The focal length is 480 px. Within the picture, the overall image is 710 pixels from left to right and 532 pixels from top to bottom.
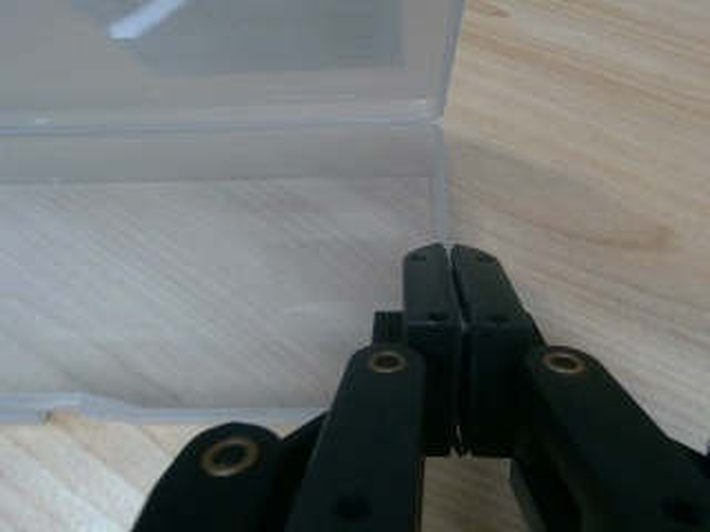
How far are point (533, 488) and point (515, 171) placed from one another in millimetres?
91

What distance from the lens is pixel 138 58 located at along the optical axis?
144mm

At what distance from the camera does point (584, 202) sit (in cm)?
12.7

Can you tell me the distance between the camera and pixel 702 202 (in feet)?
0.40

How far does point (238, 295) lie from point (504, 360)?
0.251ft

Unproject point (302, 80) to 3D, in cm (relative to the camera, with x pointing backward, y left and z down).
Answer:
(-14.3, 1.5, -5.4)

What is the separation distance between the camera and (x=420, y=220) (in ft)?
0.43

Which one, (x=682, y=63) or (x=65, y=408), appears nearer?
(x=65, y=408)

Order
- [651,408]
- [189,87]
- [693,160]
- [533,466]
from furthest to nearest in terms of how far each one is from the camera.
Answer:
[189,87] → [693,160] → [651,408] → [533,466]

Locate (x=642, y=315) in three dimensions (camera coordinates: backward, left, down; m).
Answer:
(-0.112, -0.071, 0.012)

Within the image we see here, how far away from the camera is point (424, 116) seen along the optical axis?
0.15m

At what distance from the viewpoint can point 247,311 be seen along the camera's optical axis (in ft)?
0.41

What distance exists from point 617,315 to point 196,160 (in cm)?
12.8

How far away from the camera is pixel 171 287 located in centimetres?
13.0

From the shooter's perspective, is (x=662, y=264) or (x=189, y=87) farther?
(x=189, y=87)

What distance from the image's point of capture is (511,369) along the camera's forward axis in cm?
7.3
